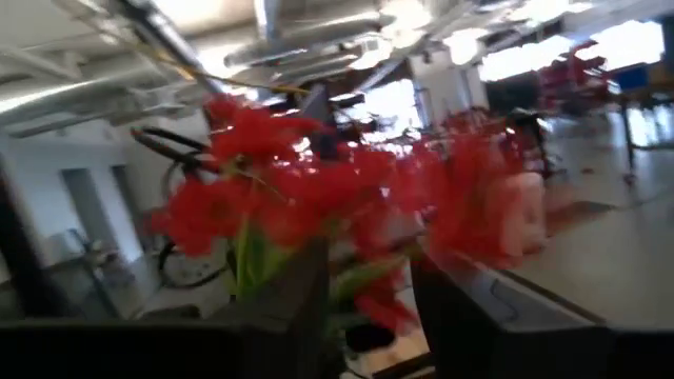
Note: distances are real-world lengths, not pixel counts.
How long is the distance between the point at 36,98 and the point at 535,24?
616.2 cm

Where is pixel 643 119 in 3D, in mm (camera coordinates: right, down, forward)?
(3201, -761, 3571)

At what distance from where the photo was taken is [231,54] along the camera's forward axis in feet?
13.661

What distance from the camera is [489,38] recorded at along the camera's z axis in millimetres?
4818

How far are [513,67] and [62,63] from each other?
5.489 meters

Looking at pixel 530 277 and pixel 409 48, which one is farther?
pixel 409 48

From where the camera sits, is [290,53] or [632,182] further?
[290,53]

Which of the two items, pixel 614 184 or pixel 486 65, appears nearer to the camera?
pixel 614 184

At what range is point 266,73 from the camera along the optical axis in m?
5.025

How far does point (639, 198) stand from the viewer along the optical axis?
10.212 feet

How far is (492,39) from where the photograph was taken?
4806 mm

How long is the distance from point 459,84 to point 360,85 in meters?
1.470

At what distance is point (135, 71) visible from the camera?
3.898 meters

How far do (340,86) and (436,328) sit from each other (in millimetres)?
5588

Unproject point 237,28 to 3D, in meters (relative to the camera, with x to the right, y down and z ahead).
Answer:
(-1.250, -1.975, 4.129)

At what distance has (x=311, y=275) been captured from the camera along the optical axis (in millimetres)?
77

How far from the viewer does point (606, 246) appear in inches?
98.66
